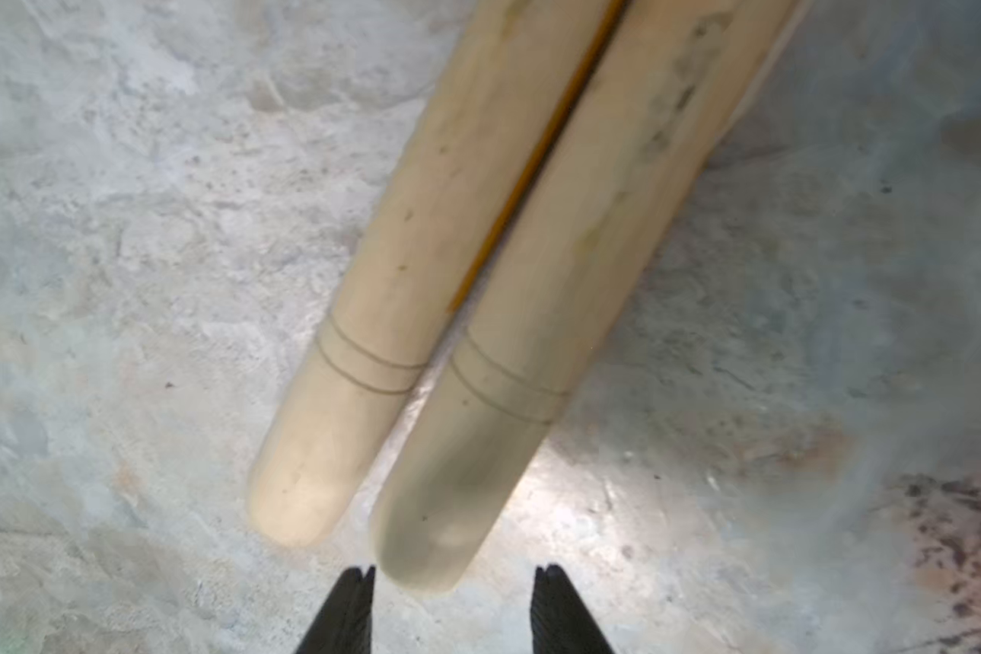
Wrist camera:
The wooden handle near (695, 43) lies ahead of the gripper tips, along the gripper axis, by 2.0 cm.
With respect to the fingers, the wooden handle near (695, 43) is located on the right.
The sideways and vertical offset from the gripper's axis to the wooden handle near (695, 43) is 3.6 cm to the right and 8.6 cm up.
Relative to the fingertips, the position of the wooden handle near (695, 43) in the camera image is higher.
